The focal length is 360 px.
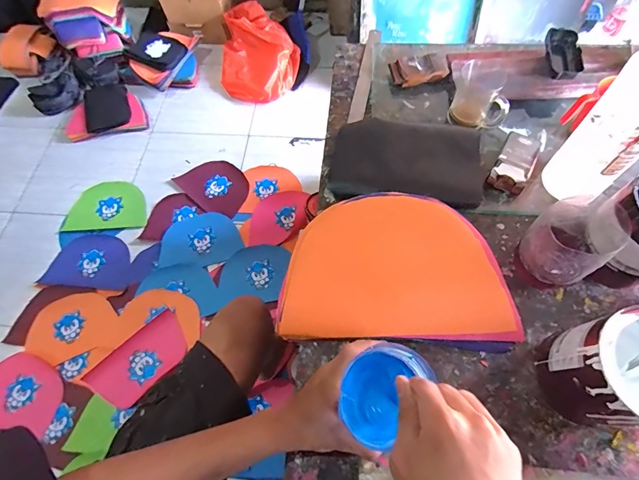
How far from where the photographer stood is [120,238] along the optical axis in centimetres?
133.1

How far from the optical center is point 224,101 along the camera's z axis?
1556 mm

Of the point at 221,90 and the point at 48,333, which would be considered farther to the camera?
the point at 221,90

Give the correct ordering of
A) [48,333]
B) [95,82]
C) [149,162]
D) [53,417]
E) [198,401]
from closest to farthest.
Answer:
[198,401] < [53,417] < [48,333] < [149,162] < [95,82]

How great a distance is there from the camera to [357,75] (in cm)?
69.2

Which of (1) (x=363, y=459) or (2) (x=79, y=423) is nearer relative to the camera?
(1) (x=363, y=459)

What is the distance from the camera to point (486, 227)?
1.744 ft

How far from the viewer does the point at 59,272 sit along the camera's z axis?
1.28 metres

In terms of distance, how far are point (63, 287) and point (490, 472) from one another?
142.0cm

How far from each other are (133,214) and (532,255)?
52.27 inches

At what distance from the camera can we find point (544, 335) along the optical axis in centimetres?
46.3

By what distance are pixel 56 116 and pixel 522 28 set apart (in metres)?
2.02

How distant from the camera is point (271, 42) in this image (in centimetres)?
151.4

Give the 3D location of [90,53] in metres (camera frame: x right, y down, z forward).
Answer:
(-1.003, -0.819, 1.637)

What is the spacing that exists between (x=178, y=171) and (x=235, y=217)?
342mm

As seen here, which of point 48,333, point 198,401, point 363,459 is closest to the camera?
point 363,459

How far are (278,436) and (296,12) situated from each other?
1.76 meters

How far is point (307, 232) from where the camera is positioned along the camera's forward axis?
51.3 centimetres

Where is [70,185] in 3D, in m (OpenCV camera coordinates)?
(-0.978, -0.215, 1.470)

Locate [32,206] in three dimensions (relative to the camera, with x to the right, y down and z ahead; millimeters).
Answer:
(-1092, -127, 1431)

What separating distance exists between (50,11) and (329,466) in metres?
2.03

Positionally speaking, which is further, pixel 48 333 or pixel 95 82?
pixel 95 82

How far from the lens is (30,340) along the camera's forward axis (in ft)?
3.92
